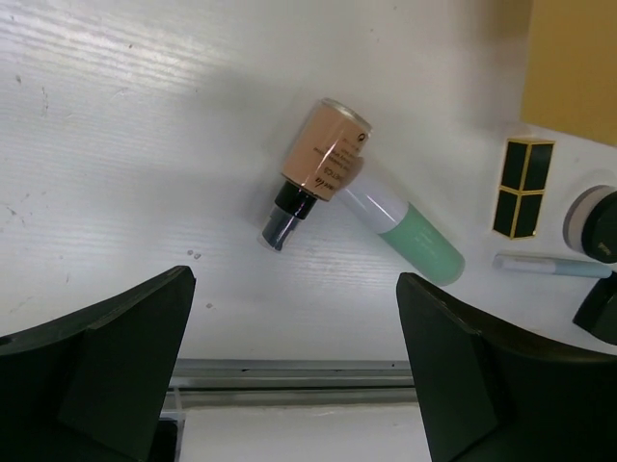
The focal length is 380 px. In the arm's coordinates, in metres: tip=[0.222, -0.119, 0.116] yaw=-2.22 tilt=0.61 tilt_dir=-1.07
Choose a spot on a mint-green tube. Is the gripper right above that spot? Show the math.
Mint-green tube: at (410, 236)
Where the gripper would land: (254, 206)
Error right in the picture ≈ 0.101 m
Error up in the picture ≈ -0.021 m
Picture right, in the arm's axes = (cos(yaw), sin(yaw)) = (cos(-2.22), sin(-2.22)) = (-0.605, -0.797)
Picture up, in the arm's axes = (-sin(yaw), cos(yaw)) = (0.797, -0.605)
Move = error right × picture right + error up × picture up = 0.101 × (-0.605, -0.797) + (-0.021) × (0.797, -0.605) = (-0.078, -0.068) m
Goal = tip + move = (0.222, -0.119) + (-0.078, -0.068) = (0.144, -0.187) m
Distance to move = √((-0.078)² + (-0.068)²) = 0.103 m
Lined up (within 0.02 m)? 0.103 ≥ 0.02, so no
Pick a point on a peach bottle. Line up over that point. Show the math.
Peach bottle: at (323, 154)
Where the gripper would land: (254, 206)
Error right in the picture ≈ 0.036 m
Error up in the picture ≈ 0.037 m
Picture right, in the arm's axes = (cos(yaw), sin(yaw)) = (cos(-2.22), sin(-2.22)) = (-0.605, -0.797)
Picture up, in the arm's axes = (-sin(yaw), cos(yaw)) = (0.797, -0.605)
Move = error right × picture right + error up × picture up = 0.036 × (-0.605, -0.797) + 0.037 × (0.797, -0.605) = (0.008, -0.051) m
Goal = tip + move = (0.222, -0.119) + (0.008, -0.051) = (0.230, -0.170) m
Distance to move = √(0.008² + (-0.051)²) = 0.052 m
Lined up already (within 0.02 m)? 0.052 ≥ 0.02, so no
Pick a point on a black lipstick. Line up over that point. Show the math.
Black lipstick: at (519, 188)
Where the gripper would land: (254, 206)
Error right in the picture ≈ 0.189 m
Error up in the picture ≈ 0.007 m
Picture right, in the arm's axes = (cos(yaw), sin(yaw)) = (cos(-2.22), sin(-2.22)) = (-0.605, -0.797)
Picture up, in the arm's axes = (-sin(yaw), cos(yaw)) = (0.797, -0.605)
Move = error right × picture right + error up × picture up = 0.189 × (-0.605, -0.797) + 0.007 × (0.797, -0.605) = (-0.109, -0.155) m
Goal = tip + move = (0.222, -0.119) + (-0.109, -0.155) = (0.113, -0.274) m
Distance to move = √((-0.109)² + (-0.155)²) = 0.189 m
Lined up already (within 0.02 m)? 0.189 ≥ 0.02, so no
